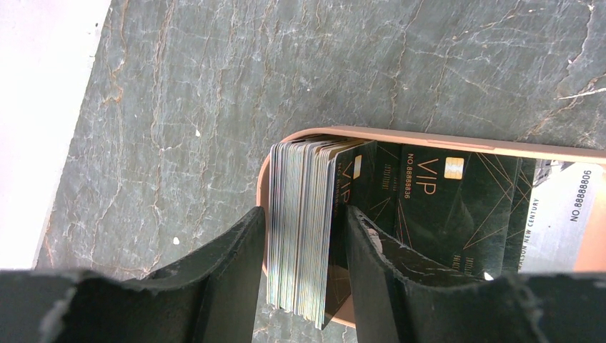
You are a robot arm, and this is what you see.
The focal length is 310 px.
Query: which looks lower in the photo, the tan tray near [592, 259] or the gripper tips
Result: the tan tray near [592, 259]
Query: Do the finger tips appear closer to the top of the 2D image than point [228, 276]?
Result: yes
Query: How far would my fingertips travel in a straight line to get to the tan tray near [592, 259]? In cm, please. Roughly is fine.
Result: approximately 14 centimeters
